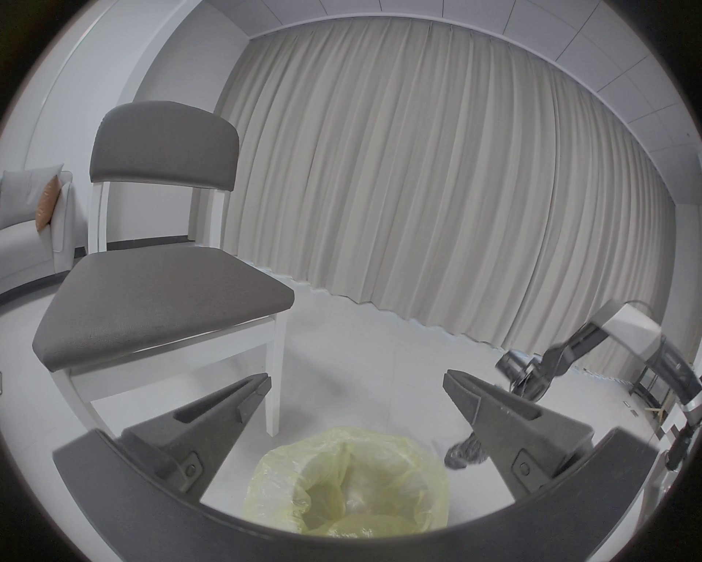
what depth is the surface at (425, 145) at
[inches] around 44.4 inches
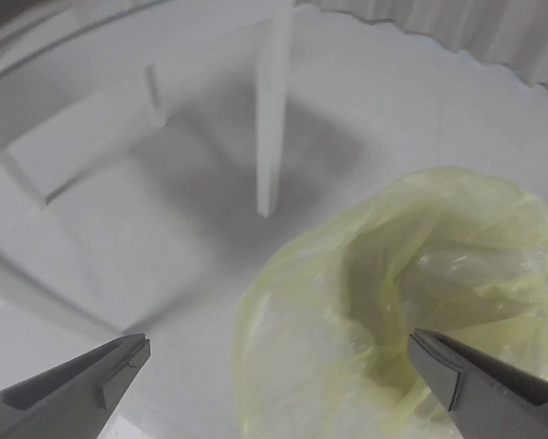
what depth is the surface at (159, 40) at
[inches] around 6.6 inches
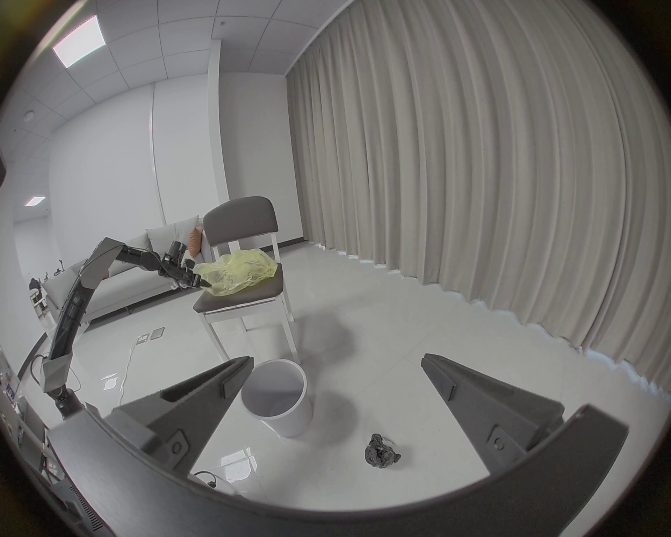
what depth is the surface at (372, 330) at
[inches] around 40.1 inches
